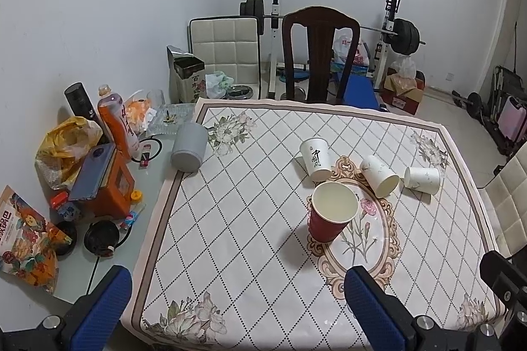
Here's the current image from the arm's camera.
- Which word wrongly describes where the bottle located at <111, 104> is relative to the grey cylinder located at <191, 142>, right or left?
- right
- Which way would a fan aimed from the bottle located at <111, 104> at the grey cylinder located at <191, 142> push the air, right or left as seen by the camera?
- right
